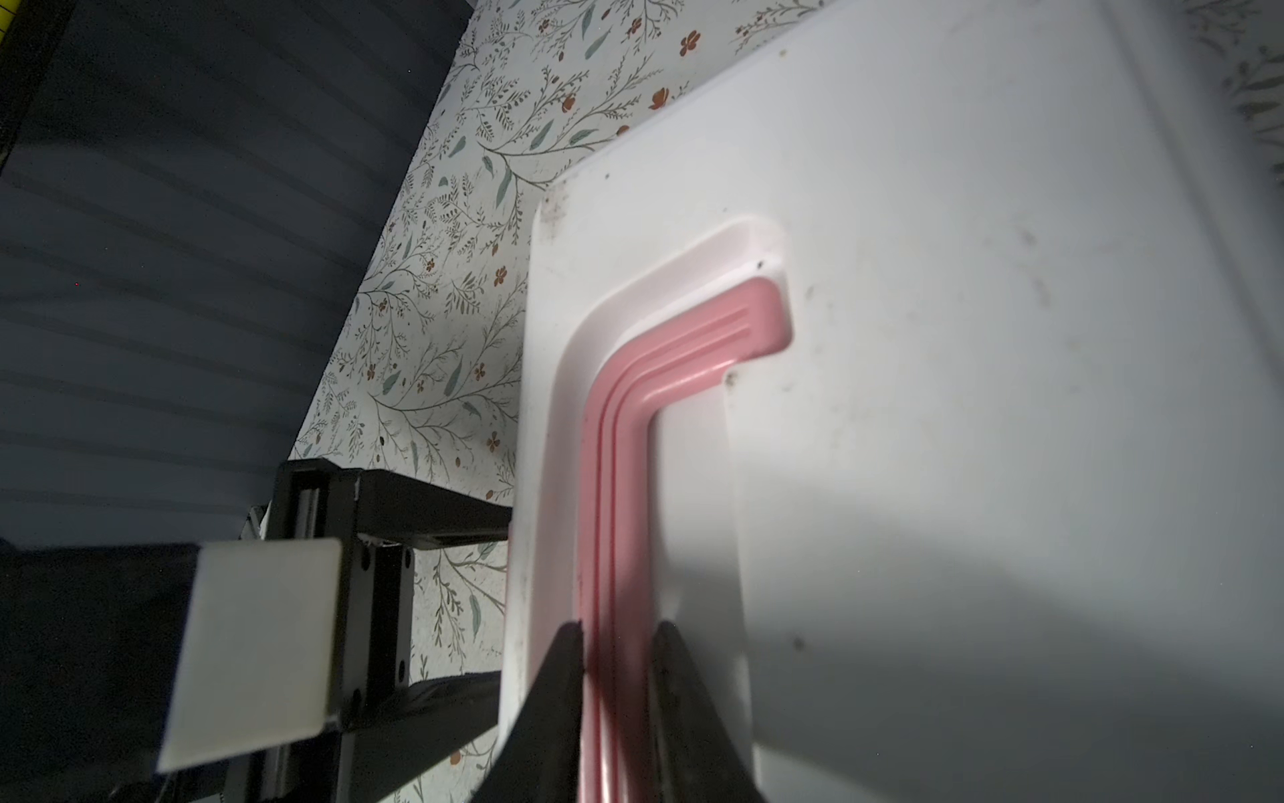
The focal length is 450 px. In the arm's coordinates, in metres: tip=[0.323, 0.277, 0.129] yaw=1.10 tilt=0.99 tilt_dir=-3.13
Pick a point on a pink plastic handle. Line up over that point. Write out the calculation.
Pink plastic handle: at (675, 361)
Spot straight below the gripper: (613, 648)
Gap right in the picture ≈ 0.019 m
Gap up in the picture ≈ 0.056 m
Picture right, in the arm's axes = (cos(yaw), sin(yaw)) = (cos(1.10), sin(1.10)) = (0.454, 0.891)
Picture up, in the arm's axes = (-sin(yaw), cos(yaw)) = (-0.891, 0.454)
Move = gap right · picture right + gap up · picture up = 0.019 · (0.454, 0.891) + 0.056 · (-0.891, 0.454) = (-0.041, 0.042) m
Goal = tip + move = (0.323, 0.277) + (-0.041, 0.042) = (0.282, 0.319) m
Length of the move = √((-0.041)² + 0.042²) = 0.059 m
Lined up to begin with (within 0.02 m)? 0.059 ≥ 0.02, so no
